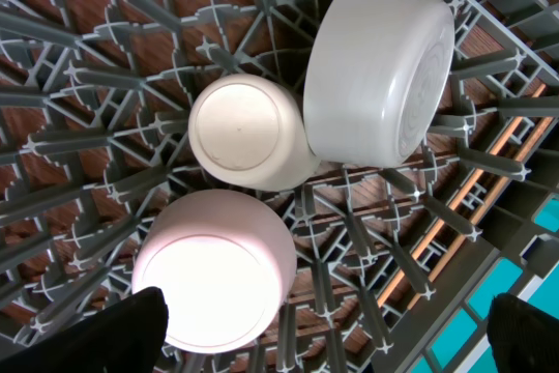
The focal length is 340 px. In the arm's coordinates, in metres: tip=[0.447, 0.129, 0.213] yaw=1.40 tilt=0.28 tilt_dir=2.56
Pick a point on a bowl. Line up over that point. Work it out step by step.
Bowl: at (213, 270)
Where the gripper would land: (302, 181)
Error right in the image ≈ -0.059 m
Error up in the image ≈ -0.045 m
Image right, in the arm's axes = (cos(yaw), sin(yaw)) = (cos(1.40), sin(1.40)) = (0.170, 0.985)
Image up, in the arm's axes = (-sin(yaw), cos(yaw)) = (-0.985, 0.170)
Move = error right × image right + error up × image up = -0.059 × (0.170, 0.985) + (-0.045) × (-0.985, 0.170) = (0.034, -0.066) m
New position = tip + move = (0.447, 0.129) + (0.034, -0.066) = (0.481, 0.063) m
Length of the move = √(0.034² + (-0.066)²) = 0.074 m
Lined up before moving (within 0.02 m)? 0.074 ≥ 0.02, so no
